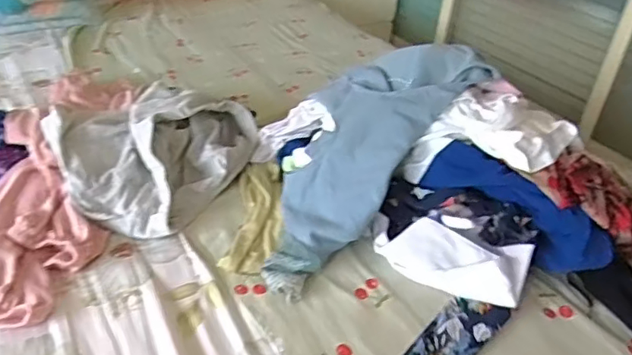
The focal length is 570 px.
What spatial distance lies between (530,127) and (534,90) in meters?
1.422

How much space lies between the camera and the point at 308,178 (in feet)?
2.871

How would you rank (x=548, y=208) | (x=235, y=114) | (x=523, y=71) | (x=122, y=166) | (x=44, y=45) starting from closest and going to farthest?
(x=548, y=208), (x=122, y=166), (x=235, y=114), (x=44, y=45), (x=523, y=71)

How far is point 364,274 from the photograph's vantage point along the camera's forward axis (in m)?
0.827

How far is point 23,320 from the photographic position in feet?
2.253

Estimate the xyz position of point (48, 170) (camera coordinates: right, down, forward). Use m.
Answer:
(-0.404, -0.011, 0.867)

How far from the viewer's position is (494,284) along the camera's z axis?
77.6 centimetres

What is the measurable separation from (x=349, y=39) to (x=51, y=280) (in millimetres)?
1163

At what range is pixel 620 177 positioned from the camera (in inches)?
38.99

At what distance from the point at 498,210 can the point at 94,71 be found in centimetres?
95.0

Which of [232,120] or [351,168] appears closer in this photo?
[351,168]

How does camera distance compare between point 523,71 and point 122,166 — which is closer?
point 122,166

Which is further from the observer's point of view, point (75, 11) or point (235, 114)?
point (75, 11)

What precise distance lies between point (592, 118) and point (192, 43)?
4.290 feet

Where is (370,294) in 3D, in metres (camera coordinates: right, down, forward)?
(0.075, 0.162, 0.793)

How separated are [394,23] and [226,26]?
1109mm

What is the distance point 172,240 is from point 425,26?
186.3 cm

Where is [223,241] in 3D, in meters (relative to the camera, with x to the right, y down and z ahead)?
(-0.136, 0.095, 0.848)

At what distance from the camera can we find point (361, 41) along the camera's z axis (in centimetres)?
167.7

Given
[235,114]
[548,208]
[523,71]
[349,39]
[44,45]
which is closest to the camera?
[548,208]

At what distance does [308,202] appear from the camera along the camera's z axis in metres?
0.863

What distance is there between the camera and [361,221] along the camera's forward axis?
822 mm

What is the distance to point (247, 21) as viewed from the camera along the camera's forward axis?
1725 millimetres
